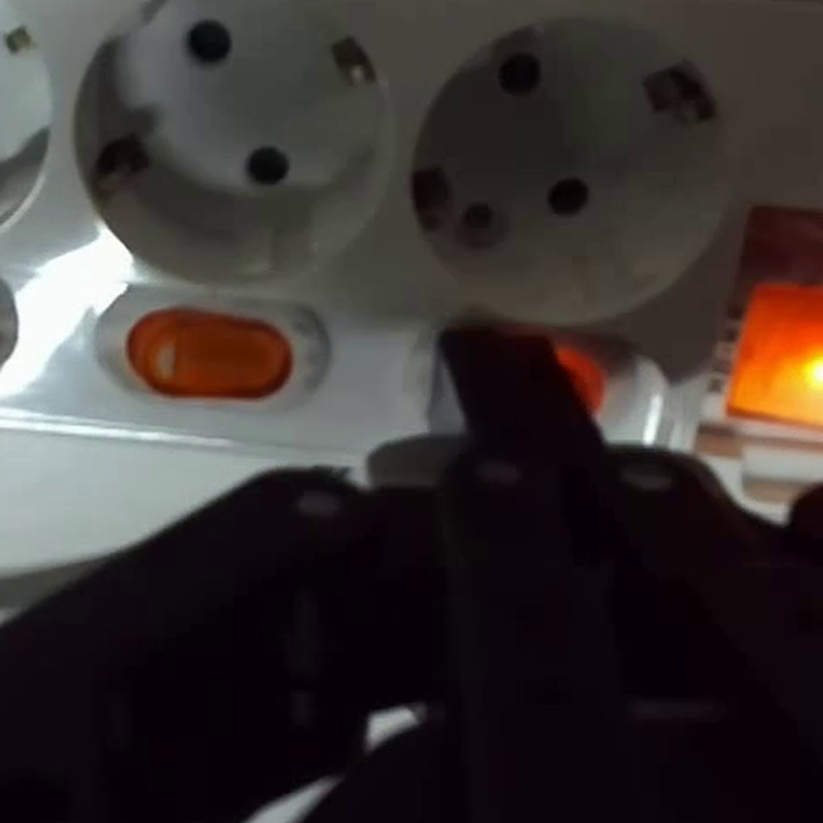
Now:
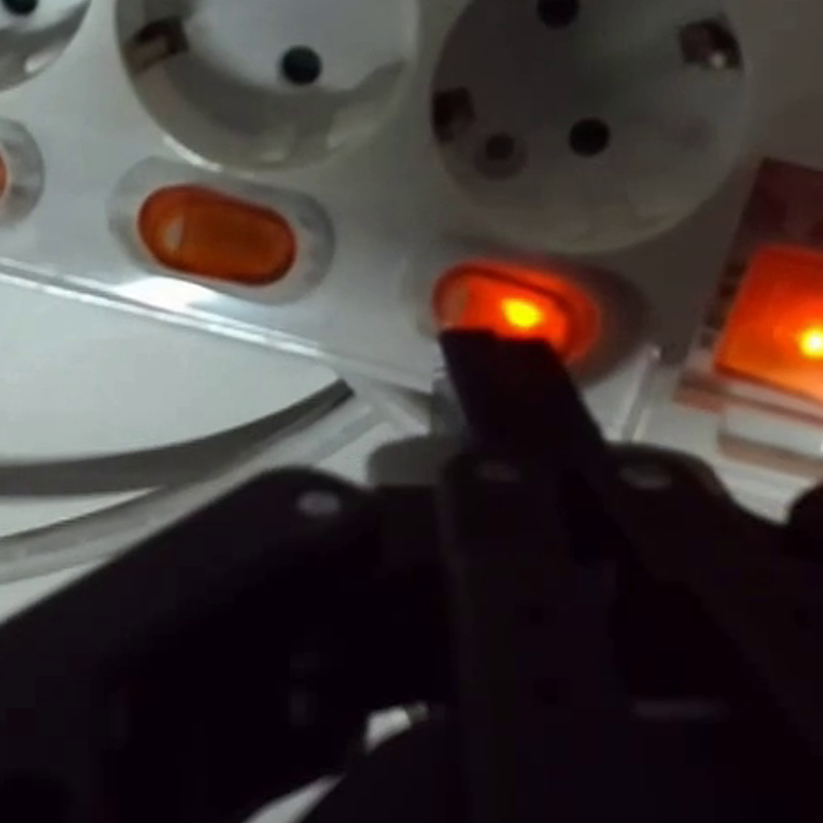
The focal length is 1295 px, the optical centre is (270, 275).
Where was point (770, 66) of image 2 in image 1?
[743, 112]
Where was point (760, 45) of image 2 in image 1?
[729, 92]
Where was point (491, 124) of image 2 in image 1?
[468, 197]
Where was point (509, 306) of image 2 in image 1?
hidden
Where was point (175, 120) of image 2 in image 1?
[150, 244]
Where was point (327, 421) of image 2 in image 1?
hidden
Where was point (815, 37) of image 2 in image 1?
[786, 81]
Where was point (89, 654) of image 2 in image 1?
on the gripper
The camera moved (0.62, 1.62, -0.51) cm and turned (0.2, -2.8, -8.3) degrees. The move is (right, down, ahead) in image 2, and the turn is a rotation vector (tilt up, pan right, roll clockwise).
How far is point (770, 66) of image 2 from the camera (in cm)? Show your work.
Same point in image 1: (743, 112)
Lens distortion: small
With the camera's turn undone = (743, 112) rotated by (-0.2, 2.8, 8.3) degrees = (834, 189)
Disparity in y = 189 − 66 = 123 px
Pixels from centre = 189 − 275 = -86 px
Depth = (focal length × move down − pixels from centre × move ahead) ÷ disparity = (1295 × 1.62 − (-86) × (-0.51)) ÷ 123 = (2097.9 − 43.86) ÷ 123 = 2054.04 ÷ 123 = 16.7 cm
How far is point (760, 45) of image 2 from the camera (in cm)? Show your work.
Same point in image 1: (729, 92)
Lens distortion: small
With the camera's turn undone = (729, 92) rotated by (-0.2, 2.8, 8.3) degrees = (823, 167)
Disparity in y = 167 − 45 = 122 px
Pixels from centre = 167 − 275 = -108 px
Depth = (focal length × move down − pixels from centre × move ahead) ÷ disparity = (1295 × 1.62 − (-108) × (-0.51)) ÷ 122 = (2097.9 − 55.08) ÷ 122 = 2042.82 ÷ 122 = 16.7 cm
